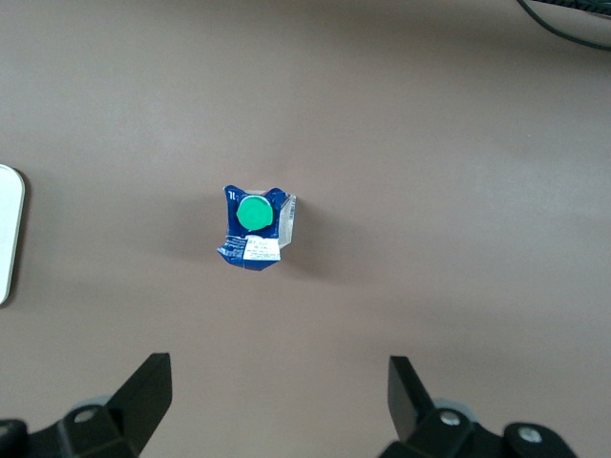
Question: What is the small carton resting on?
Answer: It is resting on a plain beige-grey surface.

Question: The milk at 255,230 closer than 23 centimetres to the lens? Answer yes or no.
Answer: No

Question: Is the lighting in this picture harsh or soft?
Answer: Fairly soft

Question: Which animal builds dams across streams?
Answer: The beaver

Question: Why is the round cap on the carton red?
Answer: The cap isn't red; it's green.

